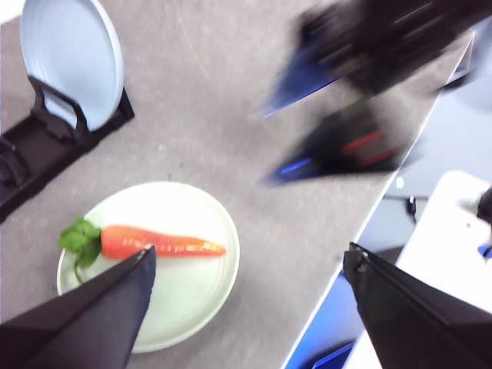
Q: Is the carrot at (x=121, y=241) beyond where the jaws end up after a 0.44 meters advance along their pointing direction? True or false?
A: False.
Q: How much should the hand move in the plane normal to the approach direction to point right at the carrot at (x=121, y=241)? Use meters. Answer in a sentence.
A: The sideways and vertical offset from the gripper's axis to the carrot at (x=121, y=241) is 0.144 meters to the left and 0.124 meters down.
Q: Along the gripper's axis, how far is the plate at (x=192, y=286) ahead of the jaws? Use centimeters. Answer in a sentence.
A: The along-axis distance from the fingertips to the plate at (x=192, y=286) works out to 21.5 centimeters.
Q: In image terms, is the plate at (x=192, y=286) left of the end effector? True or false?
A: True.
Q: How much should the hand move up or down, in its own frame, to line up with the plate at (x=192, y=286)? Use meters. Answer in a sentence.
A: The up/down offset of the plate at (x=192, y=286) from the tool axis, in the gripper frame, is 0.174 meters down.
